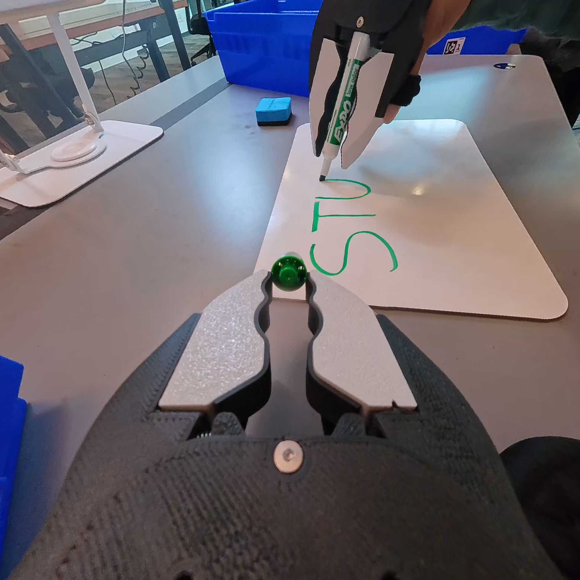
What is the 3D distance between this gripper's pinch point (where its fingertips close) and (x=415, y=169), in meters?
0.239

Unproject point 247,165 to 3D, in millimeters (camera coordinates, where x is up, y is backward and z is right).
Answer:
(162, -318, -55)

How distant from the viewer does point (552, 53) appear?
0.587 m

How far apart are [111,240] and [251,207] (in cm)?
14.8

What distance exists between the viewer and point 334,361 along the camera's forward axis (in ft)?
0.249

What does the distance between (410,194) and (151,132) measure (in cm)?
41.0

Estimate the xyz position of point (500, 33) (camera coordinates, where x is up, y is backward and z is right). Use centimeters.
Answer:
(56.0, -53.2, 46.0)

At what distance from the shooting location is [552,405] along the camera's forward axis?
0.138 meters

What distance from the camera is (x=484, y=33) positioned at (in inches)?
20.89

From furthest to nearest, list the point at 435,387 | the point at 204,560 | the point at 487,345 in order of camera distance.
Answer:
the point at 487,345 > the point at 435,387 > the point at 204,560

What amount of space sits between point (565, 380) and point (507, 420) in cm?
4.8

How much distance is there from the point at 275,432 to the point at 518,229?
0.859 ft

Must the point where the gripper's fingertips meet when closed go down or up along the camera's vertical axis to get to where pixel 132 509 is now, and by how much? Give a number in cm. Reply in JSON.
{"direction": "down", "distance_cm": 4.7}

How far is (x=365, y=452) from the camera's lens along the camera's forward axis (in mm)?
51

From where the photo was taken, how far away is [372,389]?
68 millimetres

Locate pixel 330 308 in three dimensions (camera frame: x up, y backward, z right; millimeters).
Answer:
(-7, -98, 16)

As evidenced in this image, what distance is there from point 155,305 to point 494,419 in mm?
241

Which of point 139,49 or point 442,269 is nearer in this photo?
point 442,269

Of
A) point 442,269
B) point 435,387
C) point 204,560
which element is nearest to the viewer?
point 204,560

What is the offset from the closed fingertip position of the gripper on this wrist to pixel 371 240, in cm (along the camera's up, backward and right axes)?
(3.7, -7.8, 7.5)

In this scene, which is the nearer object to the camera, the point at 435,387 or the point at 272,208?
the point at 435,387

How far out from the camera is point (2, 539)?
0.390 feet

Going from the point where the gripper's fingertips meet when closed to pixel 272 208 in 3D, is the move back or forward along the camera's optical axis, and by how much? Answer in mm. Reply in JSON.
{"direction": "forward", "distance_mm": 118}

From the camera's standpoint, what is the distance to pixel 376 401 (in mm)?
64

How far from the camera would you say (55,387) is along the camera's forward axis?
166 mm

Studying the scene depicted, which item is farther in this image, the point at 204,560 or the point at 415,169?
the point at 415,169

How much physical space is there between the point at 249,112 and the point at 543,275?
465mm
